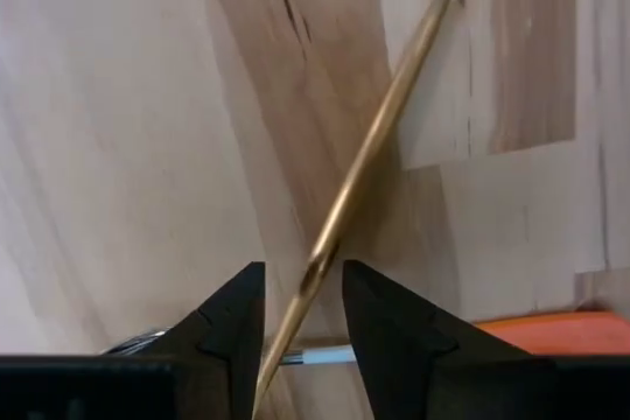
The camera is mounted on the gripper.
Relative to where the hand is now, is the gold spoon at (366, 158) left or right?
Right

Sideways adjustment for the orange-handled spoon at (552, 333)? No need to be exact.
3 in to the right

How far off is the gold spoon at (366, 158) from whoever took this picture? No need to be exact.
~4 in

